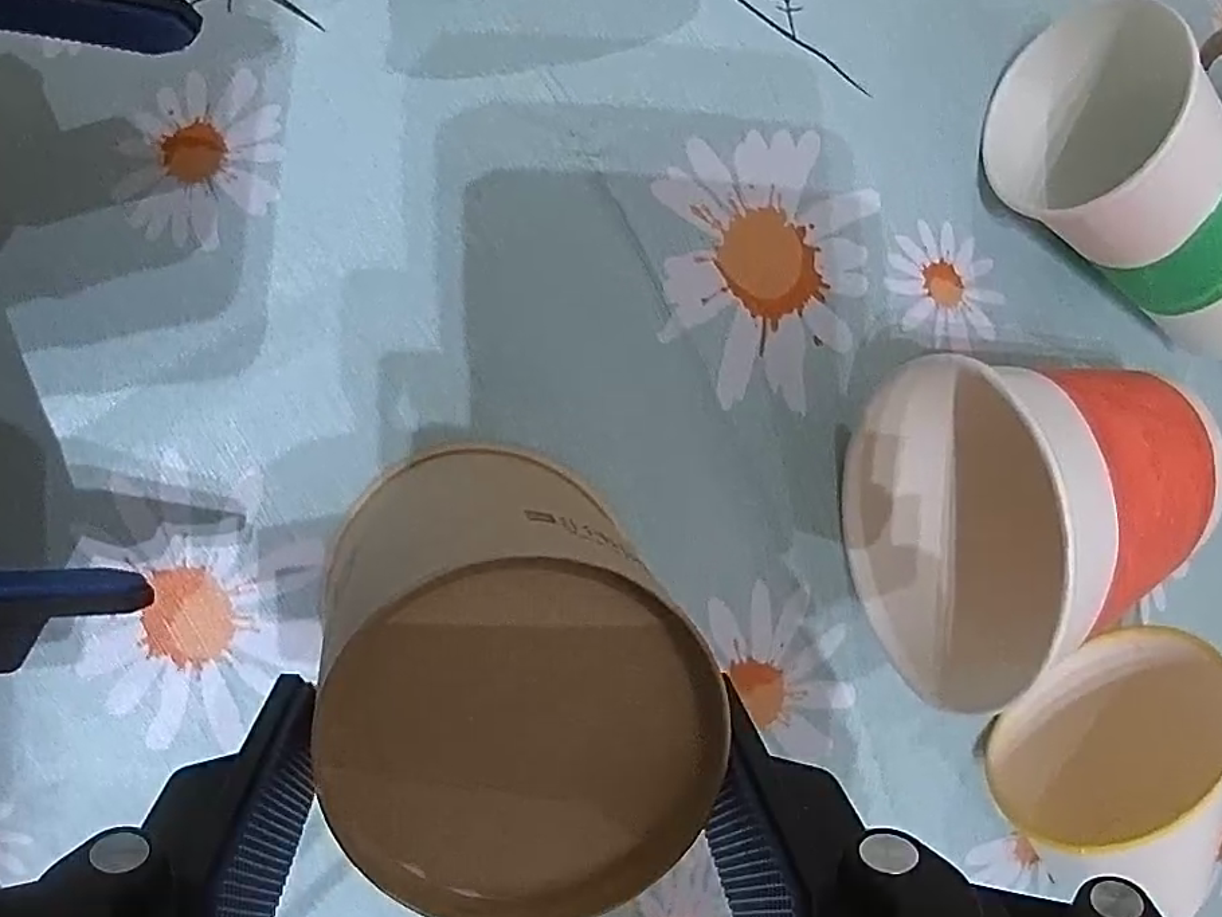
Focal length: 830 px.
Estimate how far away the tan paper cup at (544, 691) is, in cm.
9.9
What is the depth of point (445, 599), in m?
0.093
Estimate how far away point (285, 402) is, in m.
0.171
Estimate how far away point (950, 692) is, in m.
0.159
